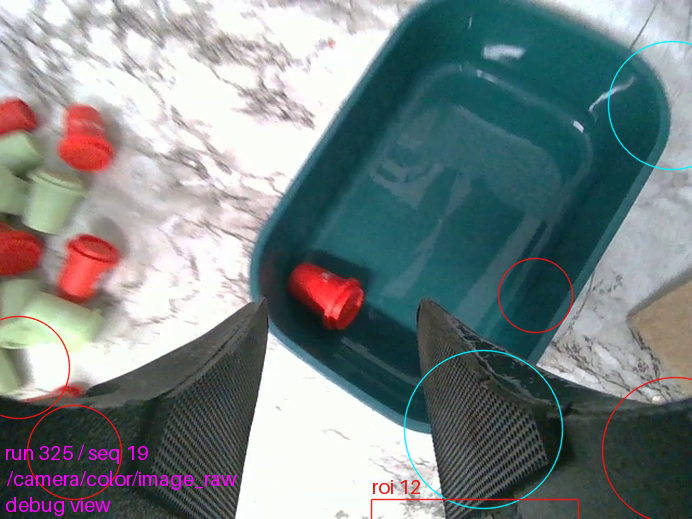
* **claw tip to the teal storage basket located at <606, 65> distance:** 8.9 inches.
